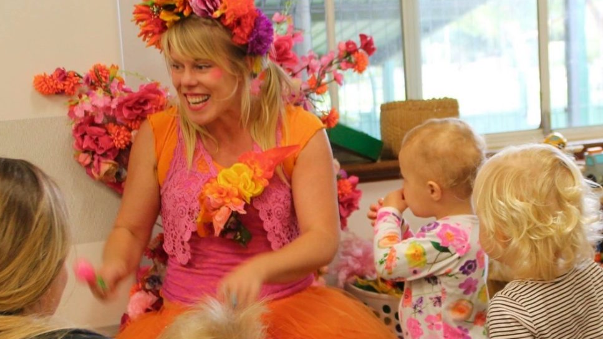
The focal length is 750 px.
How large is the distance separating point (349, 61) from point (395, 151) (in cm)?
62

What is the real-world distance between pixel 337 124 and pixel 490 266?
0.70 metres

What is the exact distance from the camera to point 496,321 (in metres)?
1.31

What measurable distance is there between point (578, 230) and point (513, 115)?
1.86 meters

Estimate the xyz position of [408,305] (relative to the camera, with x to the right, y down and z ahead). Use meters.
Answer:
(0.24, 0.30, 1.68)

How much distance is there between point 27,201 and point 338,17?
1.98 meters

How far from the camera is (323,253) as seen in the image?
1.71 m

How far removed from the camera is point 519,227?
52.7 inches

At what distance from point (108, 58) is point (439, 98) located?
128 centimetres

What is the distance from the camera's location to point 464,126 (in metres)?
1.68

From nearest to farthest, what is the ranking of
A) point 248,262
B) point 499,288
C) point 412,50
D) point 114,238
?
1. point 248,262
2. point 114,238
3. point 499,288
4. point 412,50

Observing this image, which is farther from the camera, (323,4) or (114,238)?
(323,4)

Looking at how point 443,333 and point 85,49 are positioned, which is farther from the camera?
point 85,49

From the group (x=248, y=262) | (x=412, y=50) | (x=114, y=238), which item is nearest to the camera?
(x=248, y=262)

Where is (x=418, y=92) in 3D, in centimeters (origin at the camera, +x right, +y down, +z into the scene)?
(46, -30, 295)

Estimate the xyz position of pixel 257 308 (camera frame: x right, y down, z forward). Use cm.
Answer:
(-6, 20, 108)

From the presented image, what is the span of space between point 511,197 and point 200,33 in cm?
80

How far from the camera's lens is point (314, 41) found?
9.32 feet

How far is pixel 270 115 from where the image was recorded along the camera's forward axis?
1.85m

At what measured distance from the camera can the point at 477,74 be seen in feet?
10.1

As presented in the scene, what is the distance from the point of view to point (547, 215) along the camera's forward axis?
1.34 m

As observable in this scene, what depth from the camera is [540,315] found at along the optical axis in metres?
1.31

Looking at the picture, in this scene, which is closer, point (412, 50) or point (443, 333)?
point (443, 333)
